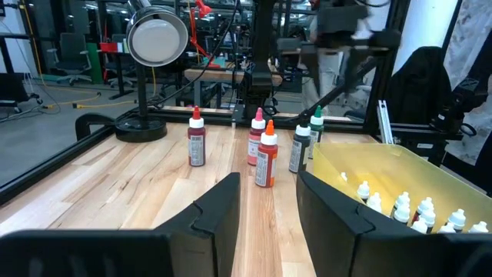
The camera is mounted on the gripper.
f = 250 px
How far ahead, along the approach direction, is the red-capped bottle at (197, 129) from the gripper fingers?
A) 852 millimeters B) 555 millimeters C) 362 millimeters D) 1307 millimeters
C) 362 millimeters
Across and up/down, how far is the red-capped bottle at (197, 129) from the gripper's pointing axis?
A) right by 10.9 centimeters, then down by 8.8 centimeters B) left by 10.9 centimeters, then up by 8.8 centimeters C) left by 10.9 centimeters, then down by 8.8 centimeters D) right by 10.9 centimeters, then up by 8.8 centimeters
C) left by 10.9 centimeters, then down by 8.8 centimeters
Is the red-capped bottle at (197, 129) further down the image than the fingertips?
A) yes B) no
B) no
